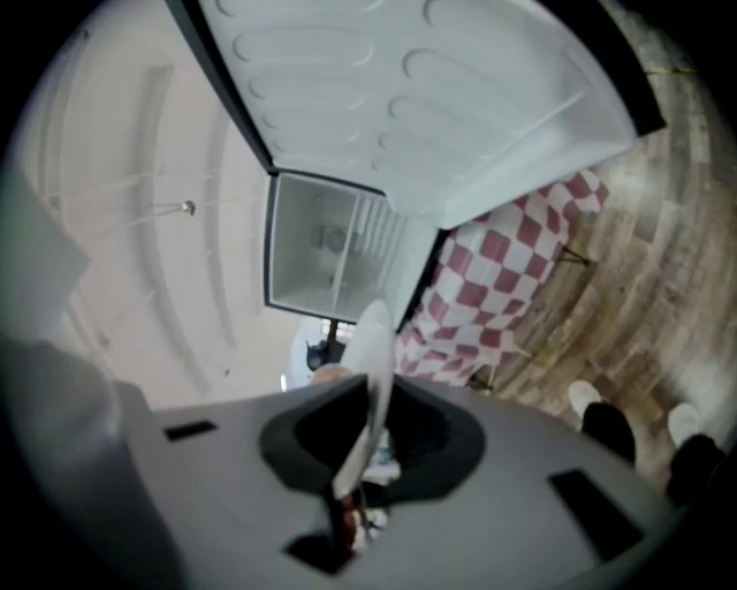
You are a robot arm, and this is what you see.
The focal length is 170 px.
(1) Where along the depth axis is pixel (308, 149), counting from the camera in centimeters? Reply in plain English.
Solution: About 23.7 cm from the camera.
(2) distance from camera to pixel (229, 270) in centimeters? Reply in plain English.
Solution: The depth is 298.0 cm.
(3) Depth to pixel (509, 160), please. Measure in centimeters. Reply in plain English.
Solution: Maybe 14.8 cm.
